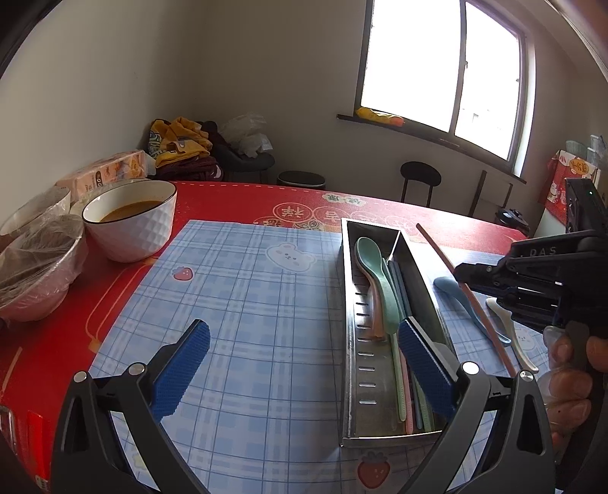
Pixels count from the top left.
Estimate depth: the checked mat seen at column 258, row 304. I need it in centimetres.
23.1 centimetres
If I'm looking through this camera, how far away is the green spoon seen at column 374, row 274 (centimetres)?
25.3 centimetres
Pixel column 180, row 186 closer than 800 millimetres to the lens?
yes
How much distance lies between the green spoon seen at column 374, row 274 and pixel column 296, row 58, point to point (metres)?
1.178 metres
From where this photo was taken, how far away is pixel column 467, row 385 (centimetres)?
5.2 centimetres
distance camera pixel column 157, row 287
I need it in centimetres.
22.6 centimetres
